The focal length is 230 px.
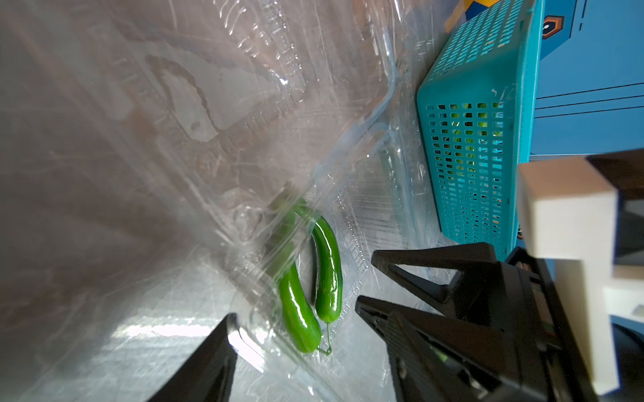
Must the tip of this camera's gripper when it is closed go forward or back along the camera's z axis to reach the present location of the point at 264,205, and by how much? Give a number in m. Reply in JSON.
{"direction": "forward", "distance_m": 0.048}

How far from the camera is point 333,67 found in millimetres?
175

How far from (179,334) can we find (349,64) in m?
0.209

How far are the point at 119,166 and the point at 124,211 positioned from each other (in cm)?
1.8

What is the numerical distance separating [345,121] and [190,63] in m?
0.120

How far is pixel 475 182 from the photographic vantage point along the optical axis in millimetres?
296

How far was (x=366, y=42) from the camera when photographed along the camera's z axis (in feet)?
0.661

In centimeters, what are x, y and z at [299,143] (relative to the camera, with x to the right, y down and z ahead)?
(-1.1, -3.6, 15.9)

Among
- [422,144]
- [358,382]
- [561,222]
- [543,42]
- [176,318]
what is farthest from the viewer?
[543,42]

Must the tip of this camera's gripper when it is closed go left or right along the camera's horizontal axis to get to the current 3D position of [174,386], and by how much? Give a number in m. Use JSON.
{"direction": "left", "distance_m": 0.037}

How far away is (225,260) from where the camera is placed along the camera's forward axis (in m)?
0.129

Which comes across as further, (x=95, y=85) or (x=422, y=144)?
(x=422, y=144)

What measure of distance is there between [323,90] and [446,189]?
0.878 ft

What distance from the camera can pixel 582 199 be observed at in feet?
0.258

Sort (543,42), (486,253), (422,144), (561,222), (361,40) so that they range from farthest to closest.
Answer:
(543,42) → (422,144) → (361,40) → (486,253) → (561,222)

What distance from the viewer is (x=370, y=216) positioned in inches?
9.29

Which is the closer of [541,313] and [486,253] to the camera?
[541,313]

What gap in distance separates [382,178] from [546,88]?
0.584 meters

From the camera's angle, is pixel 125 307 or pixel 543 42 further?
pixel 543 42

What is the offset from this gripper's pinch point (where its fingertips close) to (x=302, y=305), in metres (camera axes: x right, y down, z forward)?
(-0.009, 0.018, 0.058)

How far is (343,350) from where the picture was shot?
0.742ft

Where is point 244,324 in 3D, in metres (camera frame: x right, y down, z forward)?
(-0.044, 0.074, 0.140)

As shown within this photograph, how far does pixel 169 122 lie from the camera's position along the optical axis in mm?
103

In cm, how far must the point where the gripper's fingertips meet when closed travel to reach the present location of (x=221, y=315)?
6.6

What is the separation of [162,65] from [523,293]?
0.729ft

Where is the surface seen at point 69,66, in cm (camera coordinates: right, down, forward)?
(-8.8, -4.4, 8.0)

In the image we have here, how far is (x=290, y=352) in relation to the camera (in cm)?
17.3
